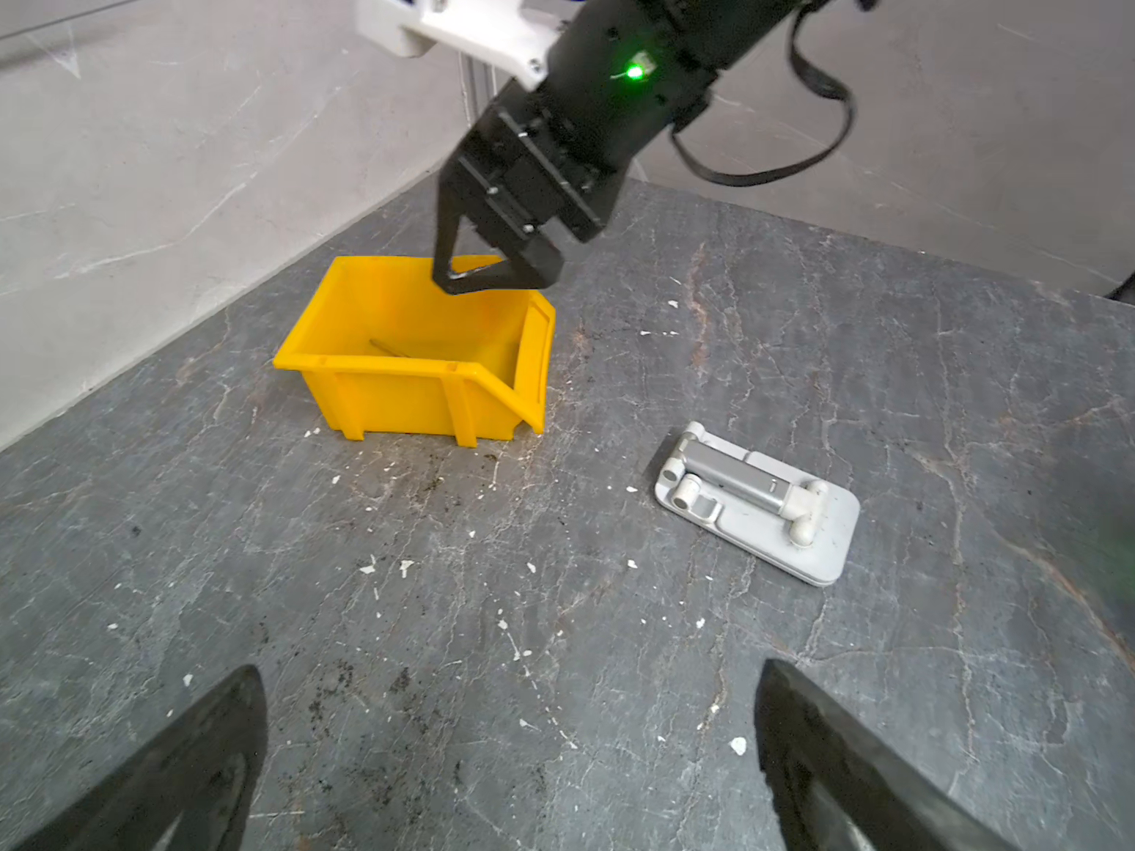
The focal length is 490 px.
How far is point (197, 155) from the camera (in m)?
0.473
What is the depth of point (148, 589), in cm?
32.1
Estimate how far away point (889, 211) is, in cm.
51.3
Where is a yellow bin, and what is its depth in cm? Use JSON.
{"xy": [476, 380], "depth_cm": 30.9}
